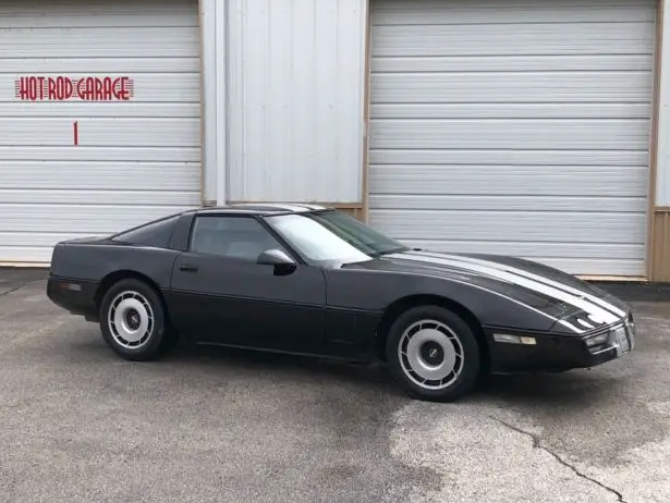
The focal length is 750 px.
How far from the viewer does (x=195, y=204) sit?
1102 centimetres

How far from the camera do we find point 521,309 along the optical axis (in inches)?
189

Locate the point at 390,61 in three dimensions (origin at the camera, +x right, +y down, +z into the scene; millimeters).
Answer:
(777, -2659, 10458)

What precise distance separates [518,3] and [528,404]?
270 inches

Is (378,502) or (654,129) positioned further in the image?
(654,129)

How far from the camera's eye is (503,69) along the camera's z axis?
33.7ft

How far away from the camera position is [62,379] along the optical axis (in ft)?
18.4

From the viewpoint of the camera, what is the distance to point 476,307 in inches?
192

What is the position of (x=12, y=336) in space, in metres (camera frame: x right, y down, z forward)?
(-3.05, 0.81, 7.05)

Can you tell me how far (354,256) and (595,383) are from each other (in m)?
2.01

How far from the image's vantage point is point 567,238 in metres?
10.3

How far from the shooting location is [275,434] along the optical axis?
14.6 feet

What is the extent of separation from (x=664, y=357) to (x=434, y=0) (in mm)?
6020

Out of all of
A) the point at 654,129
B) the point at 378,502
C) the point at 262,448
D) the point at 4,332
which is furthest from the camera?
the point at 654,129

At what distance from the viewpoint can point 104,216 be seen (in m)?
11.2

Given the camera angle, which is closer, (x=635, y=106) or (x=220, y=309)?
(x=220, y=309)

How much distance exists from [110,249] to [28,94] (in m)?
6.09

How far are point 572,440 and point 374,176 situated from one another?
6.65m

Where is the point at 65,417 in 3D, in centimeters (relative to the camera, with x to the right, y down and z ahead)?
(-171, 106, 473)

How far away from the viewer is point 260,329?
5543 mm

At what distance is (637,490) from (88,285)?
4425 mm

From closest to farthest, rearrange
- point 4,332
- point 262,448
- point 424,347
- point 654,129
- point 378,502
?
point 378,502
point 262,448
point 424,347
point 4,332
point 654,129

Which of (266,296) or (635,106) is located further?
(635,106)
